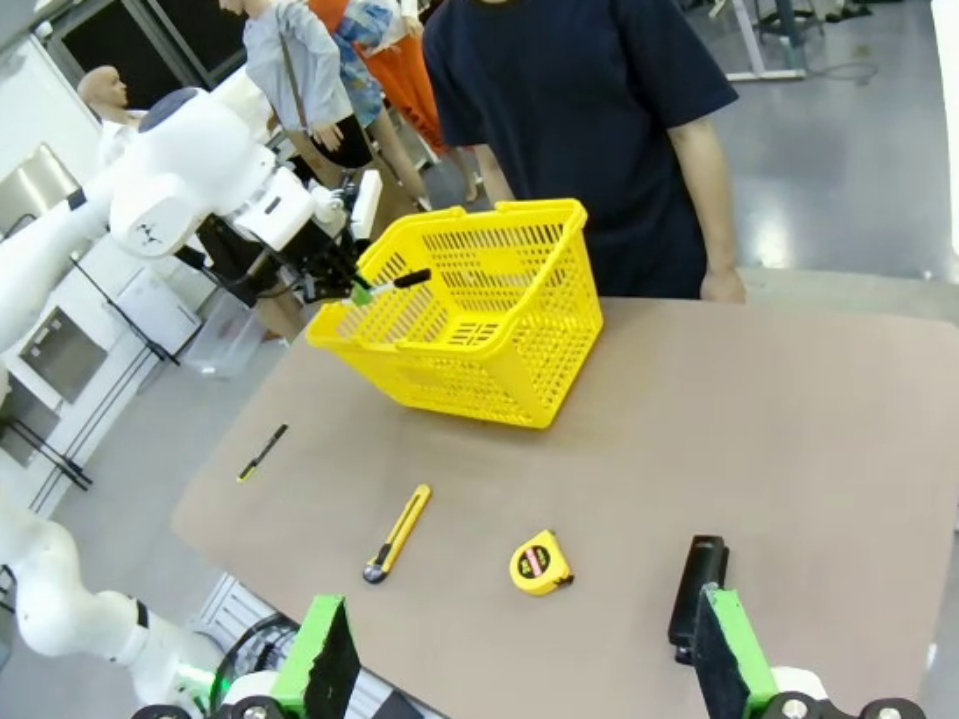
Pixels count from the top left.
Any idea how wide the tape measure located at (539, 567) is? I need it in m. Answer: roughly 0.056 metres
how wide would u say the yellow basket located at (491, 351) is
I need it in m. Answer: roughly 0.394 metres
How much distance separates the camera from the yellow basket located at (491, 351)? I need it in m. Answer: roughly 0.642 metres
